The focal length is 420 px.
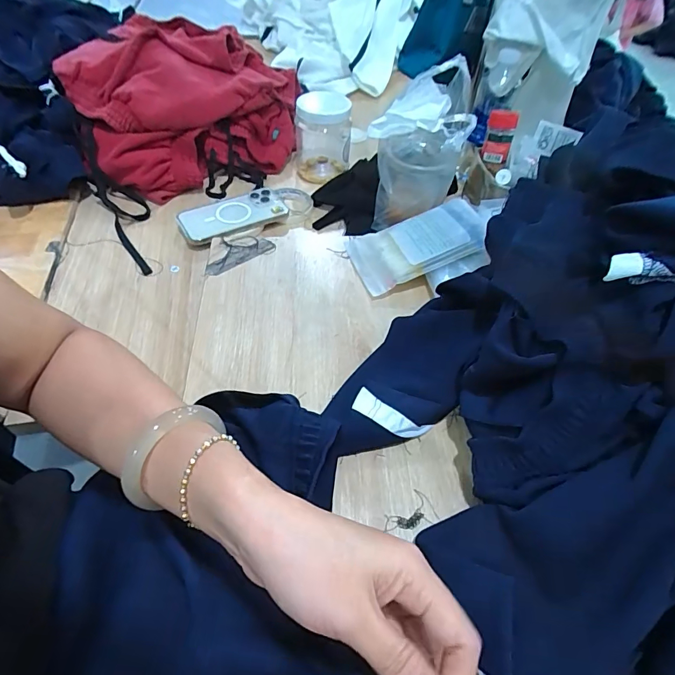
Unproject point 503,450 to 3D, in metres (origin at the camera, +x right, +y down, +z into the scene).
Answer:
(0.132, 0.089, 0.333)

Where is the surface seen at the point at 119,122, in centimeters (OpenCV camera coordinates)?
(-34.2, -33.7, 65.8)

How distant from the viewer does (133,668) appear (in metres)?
0.274

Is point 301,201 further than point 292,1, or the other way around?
point 292,1

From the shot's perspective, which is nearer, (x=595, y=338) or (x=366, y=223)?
(x=595, y=338)

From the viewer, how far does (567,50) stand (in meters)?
0.635

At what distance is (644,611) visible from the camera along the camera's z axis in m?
0.281

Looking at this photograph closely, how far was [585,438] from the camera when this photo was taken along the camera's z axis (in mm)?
319

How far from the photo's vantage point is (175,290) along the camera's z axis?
0.577 m

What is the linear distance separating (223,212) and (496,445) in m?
0.525

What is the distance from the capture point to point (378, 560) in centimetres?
20.3

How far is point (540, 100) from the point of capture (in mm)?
692

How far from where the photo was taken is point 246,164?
0.745 meters

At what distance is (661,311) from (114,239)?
0.671 m

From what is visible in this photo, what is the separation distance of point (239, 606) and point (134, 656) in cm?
7.2

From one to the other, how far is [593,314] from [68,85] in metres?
0.825

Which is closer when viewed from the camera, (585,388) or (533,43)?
(585,388)

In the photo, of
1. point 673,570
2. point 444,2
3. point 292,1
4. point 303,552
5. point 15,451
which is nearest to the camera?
point 303,552

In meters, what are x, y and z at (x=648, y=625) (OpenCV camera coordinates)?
(0.206, 0.191, 0.279)

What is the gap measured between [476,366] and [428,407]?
0.064 meters

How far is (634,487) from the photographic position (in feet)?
0.937

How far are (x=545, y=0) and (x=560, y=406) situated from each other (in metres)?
0.610

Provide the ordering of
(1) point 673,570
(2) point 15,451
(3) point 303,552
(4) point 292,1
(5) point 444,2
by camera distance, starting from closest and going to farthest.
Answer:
(3) point 303,552 → (1) point 673,570 → (2) point 15,451 → (5) point 444,2 → (4) point 292,1
